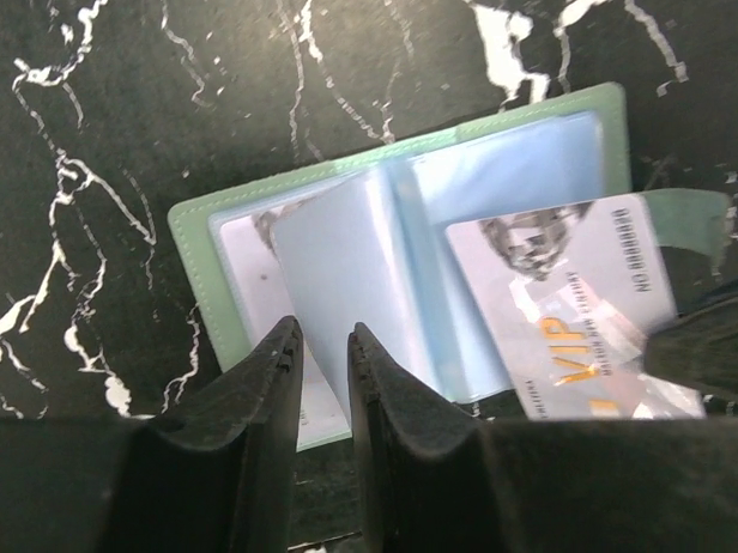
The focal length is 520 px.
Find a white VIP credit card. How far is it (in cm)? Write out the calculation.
Location: (561, 265)
Endpoints: (495, 341), (671, 295)
Size in pixels = sqrt((671 - 495)^2 + (341 - 295)^2) = 182 px
Actual size ≈ 5.4 cm
Depth = focal length * actual size / size in pixels = 520 * 5.4 / 182 = 15.4 cm
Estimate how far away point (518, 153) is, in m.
0.174
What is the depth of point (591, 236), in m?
0.132
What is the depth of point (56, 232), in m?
0.175
